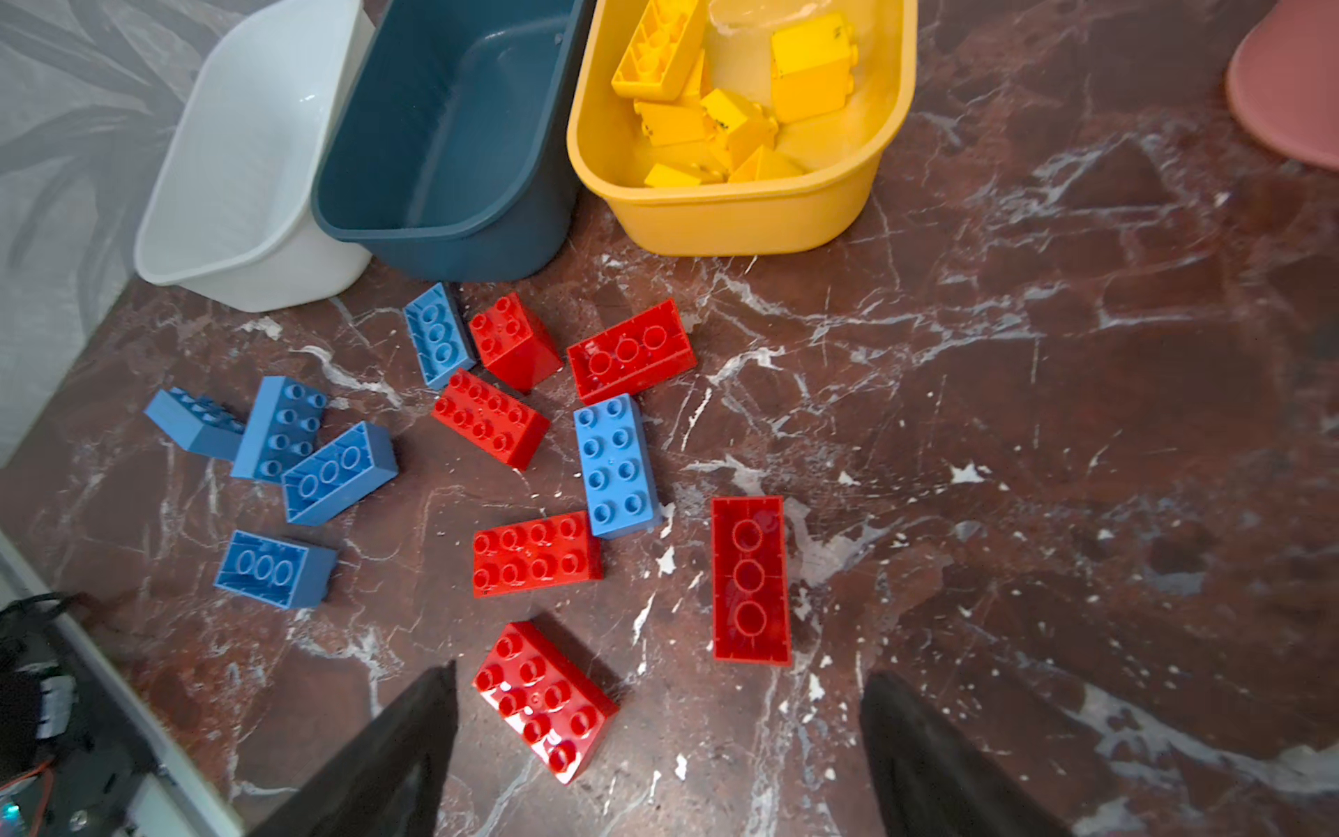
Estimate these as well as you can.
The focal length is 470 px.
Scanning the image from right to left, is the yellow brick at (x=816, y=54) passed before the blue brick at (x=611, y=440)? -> Yes
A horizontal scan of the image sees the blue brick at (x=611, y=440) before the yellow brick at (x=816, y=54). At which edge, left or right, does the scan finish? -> Right
